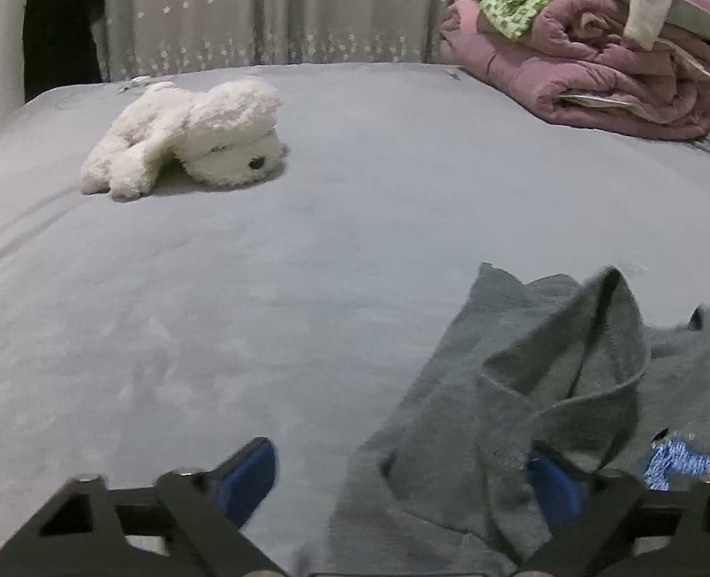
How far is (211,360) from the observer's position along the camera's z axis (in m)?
0.272

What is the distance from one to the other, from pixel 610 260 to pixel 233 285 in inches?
12.87

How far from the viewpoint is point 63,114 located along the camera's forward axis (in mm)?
1012

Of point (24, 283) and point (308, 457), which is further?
point (24, 283)

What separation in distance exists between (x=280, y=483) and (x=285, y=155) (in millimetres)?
463

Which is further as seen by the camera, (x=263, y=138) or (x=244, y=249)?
(x=263, y=138)

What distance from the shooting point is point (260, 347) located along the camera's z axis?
28.2 cm

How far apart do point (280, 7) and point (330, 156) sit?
1.886m

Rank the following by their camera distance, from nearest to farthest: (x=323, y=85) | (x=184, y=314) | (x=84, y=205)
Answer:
(x=184, y=314) → (x=84, y=205) → (x=323, y=85)

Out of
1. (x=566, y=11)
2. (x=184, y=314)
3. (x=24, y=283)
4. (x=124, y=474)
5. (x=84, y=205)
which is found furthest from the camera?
(x=566, y=11)

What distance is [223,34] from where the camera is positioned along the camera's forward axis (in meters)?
2.041

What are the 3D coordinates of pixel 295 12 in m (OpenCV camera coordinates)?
(-0.323, -1.387, 2.011)

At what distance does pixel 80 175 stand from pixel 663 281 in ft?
2.359

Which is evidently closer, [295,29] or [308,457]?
[308,457]

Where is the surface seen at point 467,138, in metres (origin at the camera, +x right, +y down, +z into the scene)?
(0.165, -0.229, 0.659)

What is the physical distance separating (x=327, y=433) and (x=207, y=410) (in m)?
0.069

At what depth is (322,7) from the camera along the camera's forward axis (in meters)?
2.015

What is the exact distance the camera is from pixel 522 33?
83.2 centimetres

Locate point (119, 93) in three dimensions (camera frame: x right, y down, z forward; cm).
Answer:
(-69.3, -58.0, 114.0)

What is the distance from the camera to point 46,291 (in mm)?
334

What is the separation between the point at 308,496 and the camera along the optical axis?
0.197 metres

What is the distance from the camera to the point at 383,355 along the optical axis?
0.905 ft

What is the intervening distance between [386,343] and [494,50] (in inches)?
39.46
